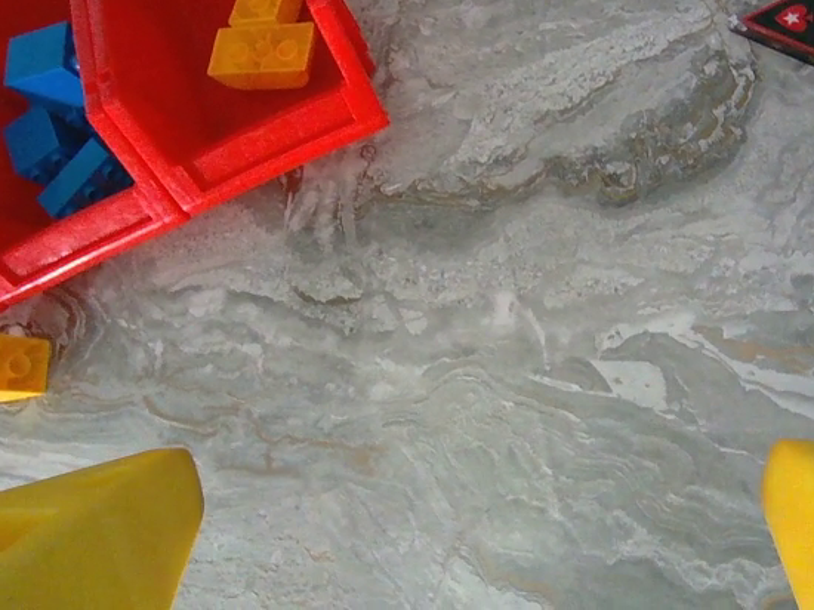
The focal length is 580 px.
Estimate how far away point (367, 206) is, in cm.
31.9
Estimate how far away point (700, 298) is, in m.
0.266
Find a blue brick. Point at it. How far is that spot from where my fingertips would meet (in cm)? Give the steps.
Where the fingertips would meet: pixel (482, 474), depth ≈ 9.3 cm
Blue brick: pixel (40, 139), depth ≈ 34.2 cm
Forward = object depth − fingertip depth = 34.2 − 9.3 = 24.9 cm
Right of the fingertips ≈ -26.1 cm
Down from the fingertips ≈ -10.4 cm
Straight-line distance = √(forward² + right² + down²) = √(24.9² + (-26.1)² + (-10.4)²) = 37.5 cm
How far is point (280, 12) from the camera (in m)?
0.339
